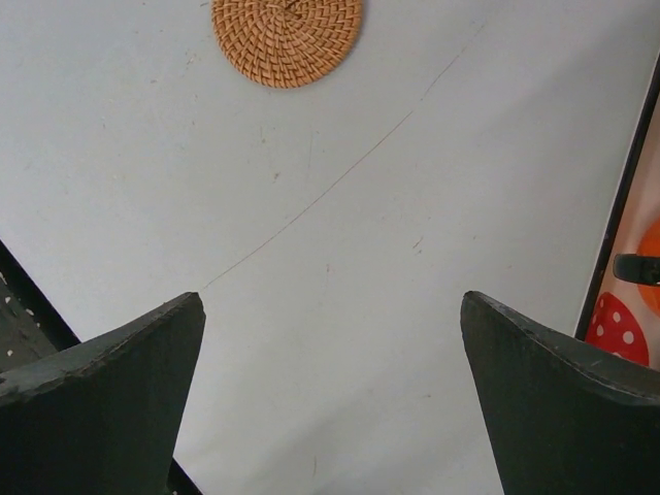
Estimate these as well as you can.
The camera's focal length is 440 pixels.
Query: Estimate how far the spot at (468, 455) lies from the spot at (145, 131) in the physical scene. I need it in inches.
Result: Around 12.6in.
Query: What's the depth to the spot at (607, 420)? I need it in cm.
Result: Estimated at 6.9cm.
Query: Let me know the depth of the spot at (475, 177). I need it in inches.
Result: About 11.7in from the camera.
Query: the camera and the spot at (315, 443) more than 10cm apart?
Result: Yes
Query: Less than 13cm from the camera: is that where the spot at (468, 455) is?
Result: No
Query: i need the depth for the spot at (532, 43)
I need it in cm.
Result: About 29.0cm.
